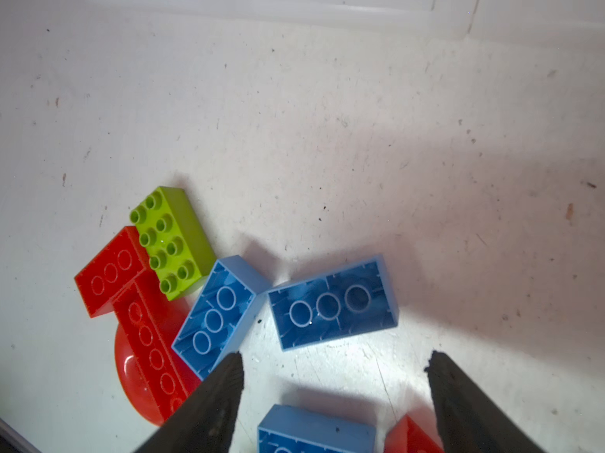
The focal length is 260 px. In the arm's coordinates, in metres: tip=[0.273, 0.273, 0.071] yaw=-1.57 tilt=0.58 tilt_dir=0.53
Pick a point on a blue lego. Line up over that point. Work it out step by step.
Blue lego: at (343, 302)
Spot straight below the gripper: (353, 328)
Error right in the image ≈ -0.006 m
Error up in the image ≈ 0.010 m
Image right, in the arm's axes = (cos(yaw), sin(yaw)) = (cos(-1.57), sin(-1.57)) = (0.001, -1.000)
Image up, in the arm's axes = (-sin(yaw), cos(yaw)) = (1.000, 0.001)
Move = error right * image right + error up * image up = -0.006 * (0.001, -1.000) + 0.010 * (1.000, 0.001) = (0.010, 0.006) m
New position = tip + move = (0.273, 0.273) + (0.010, 0.006) = (0.283, 0.279) m
Distance to move = sqrt(0.010^2 + 0.006^2) = 0.012 m
Lined up already (within 0.02 m)? 0.012 < 0.02, so yes
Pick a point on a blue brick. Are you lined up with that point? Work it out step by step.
Blue brick: at (294, 431)
Spot straight below the gripper: (353, 328)
Error right in the image ≈ -0.033 m
Error up in the image ≈ -0.057 m
Image right, in the arm's axes = (cos(yaw), sin(yaw)) = (cos(-1.57), sin(-1.57)) = (0.001, -1.000)
Image up, in the arm's axes = (-sin(yaw), cos(yaw)) = (1.000, 0.001)
Move = error right * image right + error up * image up = -0.033 * (0.001, -1.000) + (-0.057) * (1.000, 0.001) = (-0.057, 0.033) m
New position = tip + move = (0.273, 0.273) + (-0.057, 0.033) = (0.216, 0.306) m
Distance to move = sqrt((-0.057)^2 + 0.033^2) = 0.066 m
Lined up (within 0.02 m)? 0.066 >= 0.02, so no
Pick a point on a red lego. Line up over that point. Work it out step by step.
Red lego: at (117, 265)
Spot straight below the gripper: (353, 328)
Error right in the image ≈ -0.163 m
Error up in the image ≈ 0.022 m
Image right, in the arm's axes = (cos(yaw), sin(yaw)) = (cos(-1.57), sin(-1.57)) = (0.001, -1.000)
Image up, in the arm's axes = (-sin(yaw), cos(yaw)) = (1.000, 0.001)
Move = error right * image right + error up * image up = -0.163 * (0.001, -1.000) + 0.022 * (1.000, 0.001) = (0.022, 0.163) m
New position = tip + move = (0.273, 0.273) + (0.022, 0.163) = (0.295, 0.436) m
Distance to move = sqrt(0.022^2 + 0.163^2) = 0.164 m
Lined up already (within 0.02 m)? 0.164 >= 0.02, so no
